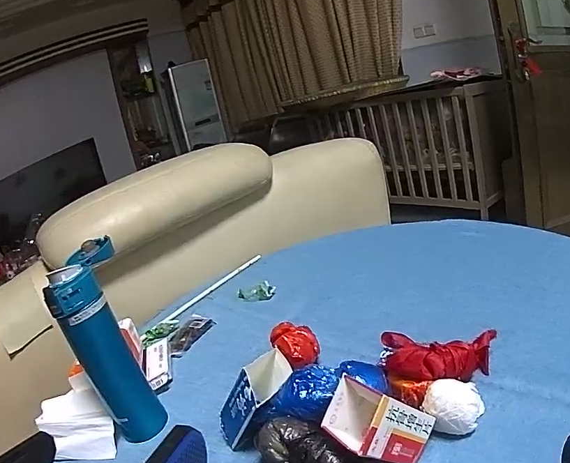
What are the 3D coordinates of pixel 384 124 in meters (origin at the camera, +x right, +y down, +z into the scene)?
(0.542, -0.625, 2.371)

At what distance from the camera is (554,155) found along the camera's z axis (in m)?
1.71

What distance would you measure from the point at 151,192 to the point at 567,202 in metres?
1.91

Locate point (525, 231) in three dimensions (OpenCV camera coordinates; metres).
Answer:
(0.422, -0.010, 0.678)

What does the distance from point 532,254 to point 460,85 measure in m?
1.59

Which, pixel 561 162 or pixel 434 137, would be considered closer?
pixel 561 162

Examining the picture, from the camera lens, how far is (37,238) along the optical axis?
2.520 ft

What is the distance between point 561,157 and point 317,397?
1941 millimetres

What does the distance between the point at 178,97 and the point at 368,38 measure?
2.21 meters

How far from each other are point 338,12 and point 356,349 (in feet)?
10.30

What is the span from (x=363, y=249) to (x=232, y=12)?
12.783ft

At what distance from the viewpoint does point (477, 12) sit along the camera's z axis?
7.416 ft

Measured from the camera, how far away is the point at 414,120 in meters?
2.21

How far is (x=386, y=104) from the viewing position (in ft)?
7.54

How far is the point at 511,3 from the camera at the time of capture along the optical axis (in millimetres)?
1488

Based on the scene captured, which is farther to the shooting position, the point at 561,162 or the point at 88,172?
the point at 88,172

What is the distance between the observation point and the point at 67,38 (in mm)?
3835

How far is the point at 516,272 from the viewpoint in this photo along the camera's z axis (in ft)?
1.81

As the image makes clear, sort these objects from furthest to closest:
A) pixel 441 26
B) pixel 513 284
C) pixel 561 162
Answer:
pixel 441 26 → pixel 561 162 → pixel 513 284

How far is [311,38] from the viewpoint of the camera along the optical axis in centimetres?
331.5

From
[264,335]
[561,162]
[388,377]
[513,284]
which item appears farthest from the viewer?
[561,162]

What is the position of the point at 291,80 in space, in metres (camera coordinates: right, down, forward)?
(0.007, -1.349, 3.680)

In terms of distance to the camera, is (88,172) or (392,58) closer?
(392,58)
